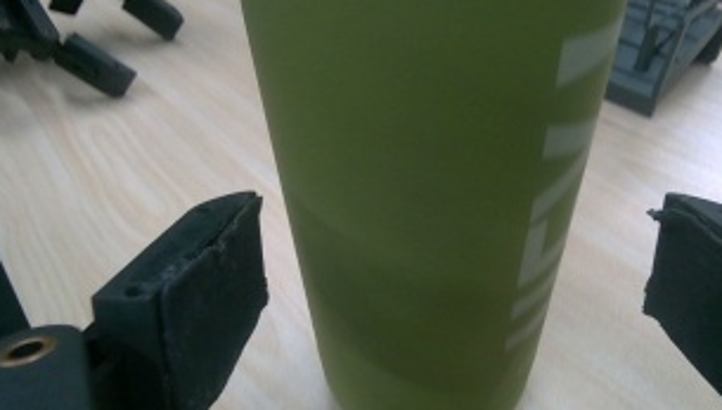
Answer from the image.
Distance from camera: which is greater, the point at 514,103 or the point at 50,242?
the point at 50,242
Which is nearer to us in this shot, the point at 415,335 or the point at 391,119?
the point at 391,119
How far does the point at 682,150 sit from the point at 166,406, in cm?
28.0cm
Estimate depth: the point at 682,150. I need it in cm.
26.0cm
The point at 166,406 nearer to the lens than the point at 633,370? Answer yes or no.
yes
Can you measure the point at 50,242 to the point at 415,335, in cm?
19.8cm
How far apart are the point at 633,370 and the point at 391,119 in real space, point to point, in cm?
15.0cm
